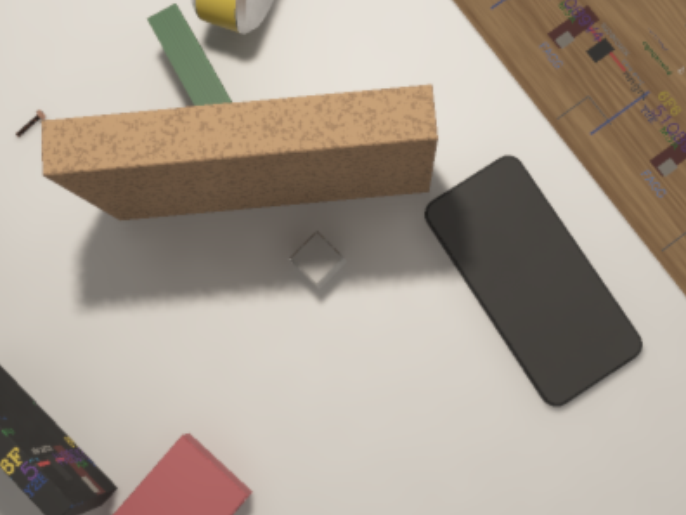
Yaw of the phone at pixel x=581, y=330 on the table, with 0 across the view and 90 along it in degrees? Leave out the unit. 58
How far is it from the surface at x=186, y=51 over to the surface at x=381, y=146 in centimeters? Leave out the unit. 16.7
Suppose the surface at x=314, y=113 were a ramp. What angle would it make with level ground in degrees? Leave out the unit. 0
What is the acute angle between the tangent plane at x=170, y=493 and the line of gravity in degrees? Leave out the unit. 90
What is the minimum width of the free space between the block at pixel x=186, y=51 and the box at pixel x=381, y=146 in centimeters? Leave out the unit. 1.1
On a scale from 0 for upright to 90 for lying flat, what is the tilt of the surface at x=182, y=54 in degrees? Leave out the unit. 90
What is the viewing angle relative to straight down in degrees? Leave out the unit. 7
